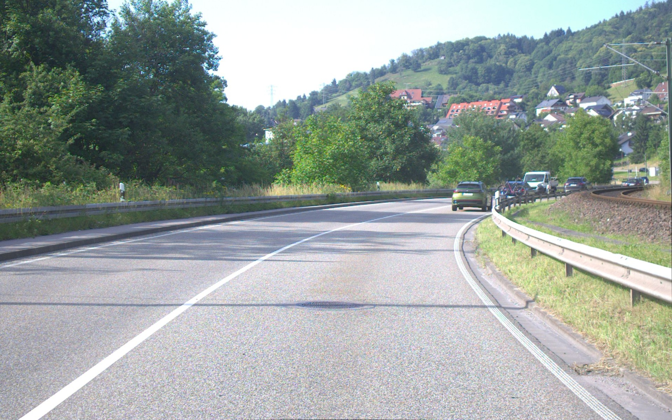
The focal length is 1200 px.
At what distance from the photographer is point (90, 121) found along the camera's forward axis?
1657 inches

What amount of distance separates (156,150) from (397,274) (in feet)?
82.9

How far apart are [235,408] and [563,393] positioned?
102 inches

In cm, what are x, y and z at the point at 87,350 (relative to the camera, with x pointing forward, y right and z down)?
(1092, -224, 131)

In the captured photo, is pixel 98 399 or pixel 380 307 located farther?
pixel 380 307

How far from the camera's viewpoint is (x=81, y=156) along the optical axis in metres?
39.0

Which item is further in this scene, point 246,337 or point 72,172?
point 72,172

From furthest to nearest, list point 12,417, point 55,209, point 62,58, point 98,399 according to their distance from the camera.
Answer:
point 62,58
point 55,209
point 98,399
point 12,417

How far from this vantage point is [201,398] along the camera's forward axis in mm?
8673

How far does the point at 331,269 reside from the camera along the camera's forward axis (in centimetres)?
2118

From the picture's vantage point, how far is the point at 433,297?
16.4 m

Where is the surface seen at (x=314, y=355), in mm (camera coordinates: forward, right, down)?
(10750, -174, 1334)

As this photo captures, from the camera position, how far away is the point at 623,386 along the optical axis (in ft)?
31.1

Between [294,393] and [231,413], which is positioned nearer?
[231,413]

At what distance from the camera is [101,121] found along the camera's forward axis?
42.4 meters

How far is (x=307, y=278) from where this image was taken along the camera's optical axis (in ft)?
62.4

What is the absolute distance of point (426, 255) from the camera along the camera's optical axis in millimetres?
25239

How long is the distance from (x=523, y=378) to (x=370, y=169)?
66.0 metres

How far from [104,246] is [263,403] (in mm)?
17562

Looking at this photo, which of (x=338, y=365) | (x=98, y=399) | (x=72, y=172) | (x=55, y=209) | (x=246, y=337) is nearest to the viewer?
(x=98, y=399)

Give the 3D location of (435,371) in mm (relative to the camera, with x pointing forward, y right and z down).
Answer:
(10033, 852, 1380)

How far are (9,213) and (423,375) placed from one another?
1811cm

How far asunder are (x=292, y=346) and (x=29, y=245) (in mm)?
13606
